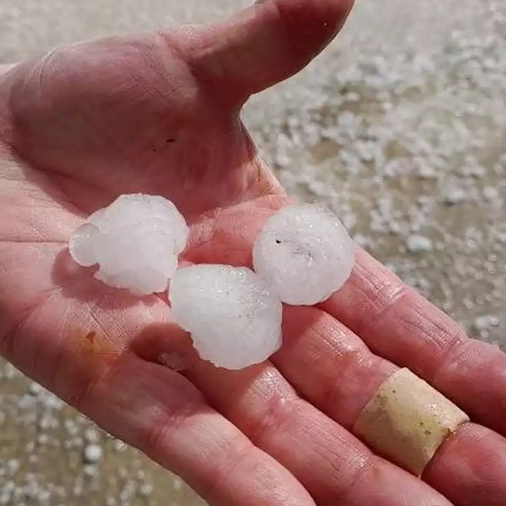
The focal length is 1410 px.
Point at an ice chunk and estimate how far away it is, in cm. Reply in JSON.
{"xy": [132, 243], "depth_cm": 33.5}
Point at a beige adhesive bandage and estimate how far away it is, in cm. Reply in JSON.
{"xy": [407, 421], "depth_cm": 31.6}
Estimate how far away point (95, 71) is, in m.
0.356
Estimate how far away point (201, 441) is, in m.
0.311
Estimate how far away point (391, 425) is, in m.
0.318
